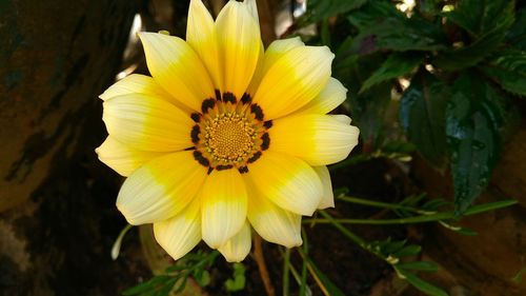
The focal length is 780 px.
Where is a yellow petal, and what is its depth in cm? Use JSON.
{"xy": [140, 89], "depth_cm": 22.3}
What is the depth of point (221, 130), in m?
0.234
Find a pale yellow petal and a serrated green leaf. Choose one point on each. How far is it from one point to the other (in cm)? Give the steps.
Pale yellow petal: at (147, 123), depth ≈ 21.5 cm
Serrated green leaf: at (472, 137), depth ≈ 27.0 cm
Offset in the image plane ≈ 10.4 cm
Depth offset = 27.0 − 21.5 = 5.5 cm
Distance = √(offset in the image plane² + depth offset²) = √(10.4² + 5.5²) = 11.8 cm
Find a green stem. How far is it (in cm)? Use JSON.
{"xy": [415, 217], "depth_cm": 28.8}
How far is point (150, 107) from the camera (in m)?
0.216
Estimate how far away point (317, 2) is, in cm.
28.3
